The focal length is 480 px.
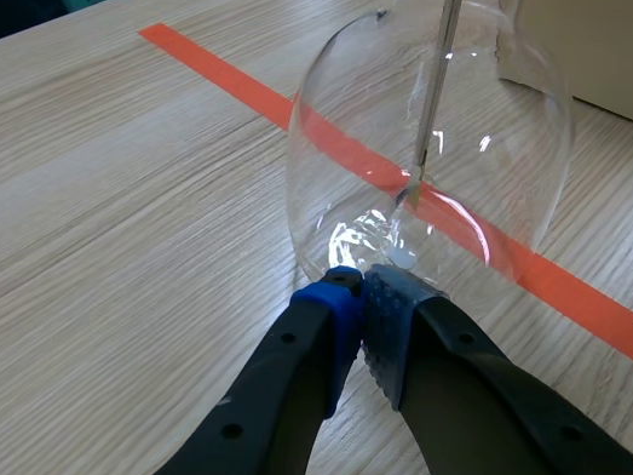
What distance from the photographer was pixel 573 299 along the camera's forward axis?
18.0 cm

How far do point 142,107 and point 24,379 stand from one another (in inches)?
6.29

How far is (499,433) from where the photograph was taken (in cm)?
7.1

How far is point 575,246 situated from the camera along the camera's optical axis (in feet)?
0.65

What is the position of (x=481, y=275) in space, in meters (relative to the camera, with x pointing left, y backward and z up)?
(-0.066, -0.188, -0.015)

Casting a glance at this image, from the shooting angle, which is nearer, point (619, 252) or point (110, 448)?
point (110, 448)

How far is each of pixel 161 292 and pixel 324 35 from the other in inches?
8.14

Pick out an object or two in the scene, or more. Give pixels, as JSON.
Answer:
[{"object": "thin metal rod", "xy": [438, 74]}]

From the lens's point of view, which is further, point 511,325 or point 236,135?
point 236,135

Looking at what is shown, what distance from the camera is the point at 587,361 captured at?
0.16 meters

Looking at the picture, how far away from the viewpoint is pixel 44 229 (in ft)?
0.70

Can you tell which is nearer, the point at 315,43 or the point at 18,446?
the point at 18,446

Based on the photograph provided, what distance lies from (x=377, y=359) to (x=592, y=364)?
9.5cm

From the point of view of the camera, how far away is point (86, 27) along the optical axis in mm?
332

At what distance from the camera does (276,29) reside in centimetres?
32.0

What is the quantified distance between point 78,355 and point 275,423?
5.29 inches

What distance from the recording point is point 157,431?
0.506 ft

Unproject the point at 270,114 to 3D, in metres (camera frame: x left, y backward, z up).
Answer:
(0.024, -0.261, 0.066)
